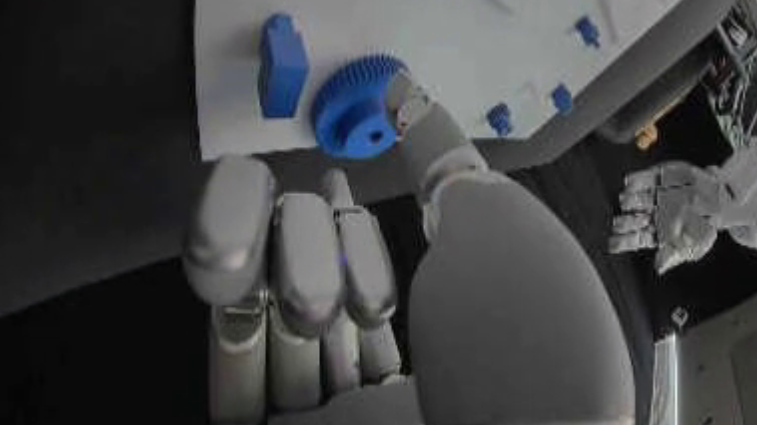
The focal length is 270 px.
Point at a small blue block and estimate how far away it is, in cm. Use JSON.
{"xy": [284, 68], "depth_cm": 7.4}
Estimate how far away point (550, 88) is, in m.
0.246
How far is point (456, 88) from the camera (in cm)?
18.0
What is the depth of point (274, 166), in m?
0.168
